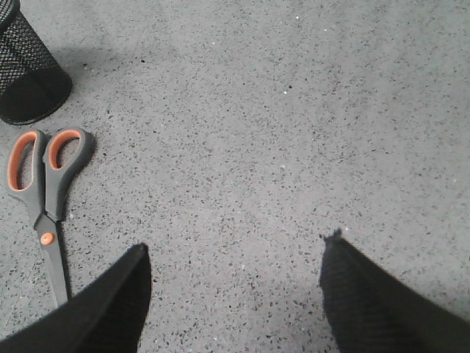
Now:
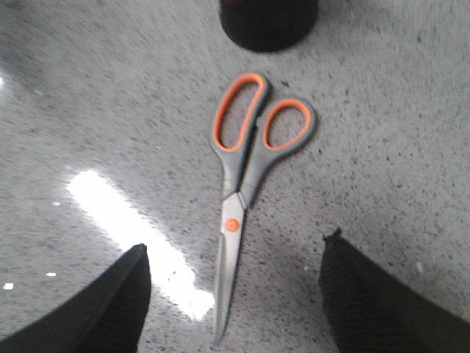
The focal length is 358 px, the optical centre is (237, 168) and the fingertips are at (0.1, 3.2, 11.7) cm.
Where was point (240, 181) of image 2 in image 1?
[44, 204]
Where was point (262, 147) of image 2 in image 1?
[52, 171]
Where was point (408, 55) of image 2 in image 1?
[140, 72]
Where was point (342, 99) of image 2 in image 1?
[107, 117]
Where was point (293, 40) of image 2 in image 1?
[57, 103]
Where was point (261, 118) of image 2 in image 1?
[45, 154]
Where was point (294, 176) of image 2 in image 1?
[91, 180]
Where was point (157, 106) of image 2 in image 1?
out of view
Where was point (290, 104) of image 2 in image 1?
[65, 136]
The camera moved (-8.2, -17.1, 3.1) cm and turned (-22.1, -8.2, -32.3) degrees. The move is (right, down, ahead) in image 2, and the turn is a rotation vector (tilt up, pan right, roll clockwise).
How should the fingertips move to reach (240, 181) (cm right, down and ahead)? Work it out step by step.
In image 1: (44, 204)
Lens distortion: small
Without the rotation = (44, 204) rotated by (22.1, 8.2, 32.3) degrees = (140, -28)
Disparity in y = -28 - 181 = -209 px
Pixels from centre = -28 - 168 = -196 px
Depth = (focal length · move down - pixels from centre · move ahead) / disparity = (358 · (-17.1) - (-196) · 3.1) / (-209) = (-6121.8 - (-607.6)) / (-209) = -5514.2 / (-209) = 26.4 cm
Right of the camera = (x - centre x) · depth / focal length = (240 - 237) · 26.4 / 358 = 0.2 cm
Down from the camera = (y - centre y) · depth / focal length = (181 - 168) · 26.4 / 358 = 1.0 cm
Offset = (right, down, depth) - fingertips = (0.2, 1.0, 26.4) - (0.1, 3.2, 11.7) = (0.1, -2.2, 14.7) cm
Would the fingertips close on that exact spot? no
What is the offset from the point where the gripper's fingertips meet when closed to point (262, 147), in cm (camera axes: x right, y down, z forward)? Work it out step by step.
In image 1: (52, 171)
Lens distortion: small
Without the rotation = (52, 171) rotated by (22.1, 8.2, 32.3) degrees = (160, -58)
Disparity in y = -58 - 147 = -205 px
Pixels from centre = -58 - 168 = -226 px
Depth = (focal length · move down - pixels from centre · move ahead) / disparity = (358 · (-17.1) - (-226) · 3.1) / (-205) = (-6121.8 - (-700.6)) / (-205) = -5421.2 / (-205) = 26.4 cm
Right of the camera = (x - centre x) · depth / focal length = (262 - 237) · 26.4 / 358 = 1.8 cm
Down from the camera = (y - centre y) · depth / focal length = (147 - 168) · 26.4 / 358 = -1.5 cm
Offset = (right, down, depth) - fingertips = (1.8, -1.5, 26.4) - (0.1, 3.2, 11.7) = (1.7, -4.7, 14.7) cm
Would the fingertips close on that exact spot? no
